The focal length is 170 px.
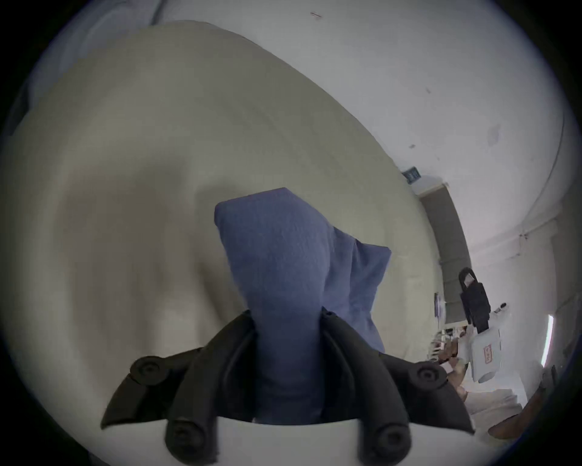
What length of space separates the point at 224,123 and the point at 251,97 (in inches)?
4.69

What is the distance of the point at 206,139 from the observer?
6.38 inches

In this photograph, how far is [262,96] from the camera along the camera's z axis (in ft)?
0.87

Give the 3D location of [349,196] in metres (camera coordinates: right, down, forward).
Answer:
(0.117, -0.075, 0.328)

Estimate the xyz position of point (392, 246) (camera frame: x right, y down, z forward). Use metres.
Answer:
(0.271, 0.033, 0.411)

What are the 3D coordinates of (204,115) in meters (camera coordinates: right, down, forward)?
(-0.112, -0.153, 0.170)

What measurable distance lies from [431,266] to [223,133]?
3.892ft

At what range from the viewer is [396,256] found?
411 millimetres

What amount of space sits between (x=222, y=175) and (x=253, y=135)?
9.4cm

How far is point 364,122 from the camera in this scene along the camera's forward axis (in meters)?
0.78

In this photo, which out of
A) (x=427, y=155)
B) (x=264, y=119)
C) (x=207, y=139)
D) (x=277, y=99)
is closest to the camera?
(x=207, y=139)

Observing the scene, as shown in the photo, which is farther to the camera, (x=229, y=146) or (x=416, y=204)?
(x=416, y=204)

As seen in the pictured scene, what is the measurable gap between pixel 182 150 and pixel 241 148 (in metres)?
0.07

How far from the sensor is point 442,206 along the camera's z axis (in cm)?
109.3

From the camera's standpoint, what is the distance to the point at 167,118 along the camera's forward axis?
135mm

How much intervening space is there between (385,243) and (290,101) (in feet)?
1.35

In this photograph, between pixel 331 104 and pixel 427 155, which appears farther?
pixel 427 155

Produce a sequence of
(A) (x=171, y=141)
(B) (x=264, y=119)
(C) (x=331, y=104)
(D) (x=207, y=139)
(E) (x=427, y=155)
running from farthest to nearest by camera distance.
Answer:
(E) (x=427, y=155)
(C) (x=331, y=104)
(B) (x=264, y=119)
(D) (x=207, y=139)
(A) (x=171, y=141)

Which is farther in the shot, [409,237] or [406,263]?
[409,237]

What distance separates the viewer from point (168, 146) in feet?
0.43

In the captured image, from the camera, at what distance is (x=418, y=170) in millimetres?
1085

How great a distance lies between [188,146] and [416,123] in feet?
3.90

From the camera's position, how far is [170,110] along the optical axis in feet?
0.46
